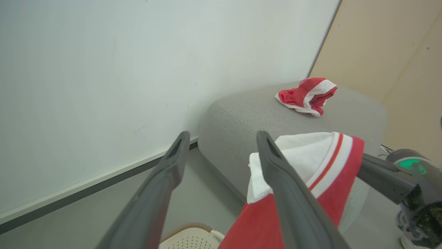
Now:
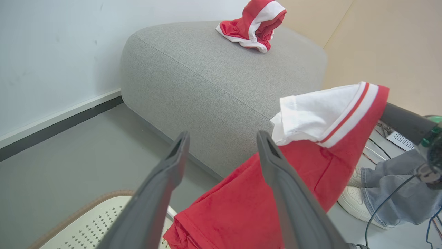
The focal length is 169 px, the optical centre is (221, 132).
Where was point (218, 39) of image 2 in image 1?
[277, 106]
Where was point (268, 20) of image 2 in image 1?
[321, 93]
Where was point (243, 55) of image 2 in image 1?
[298, 120]
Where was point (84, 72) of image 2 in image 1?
[176, 126]
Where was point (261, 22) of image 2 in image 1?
[315, 95]
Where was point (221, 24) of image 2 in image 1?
[280, 93]
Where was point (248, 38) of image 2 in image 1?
[303, 106]
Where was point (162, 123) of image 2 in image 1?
[228, 170]
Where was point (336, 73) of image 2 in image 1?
[402, 127]
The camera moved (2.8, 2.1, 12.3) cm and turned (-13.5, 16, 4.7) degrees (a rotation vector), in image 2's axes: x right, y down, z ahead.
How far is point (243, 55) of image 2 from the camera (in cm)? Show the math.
Match in image 1: (298, 120)
Lens distortion: small
Without the rotation = (298, 120) rotated by (13.5, -16, -4.7) degrees = (246, 77)
Parallax in y = 77 - 55 = 22 px
Pixels from centre = 77 - 132 = -55 px
Depth = (focal length · move down - pixels from centre · move ahead) / parallax = (169 · 2.1 - (-55) · 12.3) / 22 = (354.9 - (-676.5)) / 22 = 1031.4 / 22 = 46.9 cm
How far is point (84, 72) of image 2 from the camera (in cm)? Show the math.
Match in image 1: (176, 126)
Lens distortion: too large to triangulate
Depth ≈ 49.6 cm
